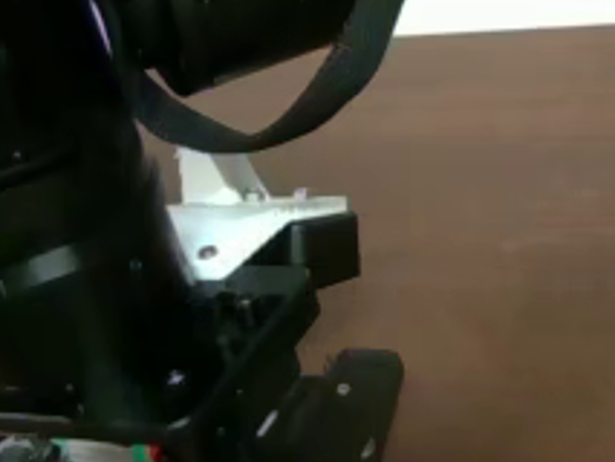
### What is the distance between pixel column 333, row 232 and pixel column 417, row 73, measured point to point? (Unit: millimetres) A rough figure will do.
Approximately 314 millimetres.

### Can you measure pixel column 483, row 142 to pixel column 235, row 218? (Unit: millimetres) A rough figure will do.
About 242 millimetres apart.

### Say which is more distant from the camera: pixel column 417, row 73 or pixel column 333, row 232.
It's pixel column 417, row 73.

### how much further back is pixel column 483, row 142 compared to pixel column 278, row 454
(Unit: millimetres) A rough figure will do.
Pixel column 483, row 142 is 275 millimetres farther back.

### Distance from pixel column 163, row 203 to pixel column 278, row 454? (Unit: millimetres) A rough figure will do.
About 67 millimetres.

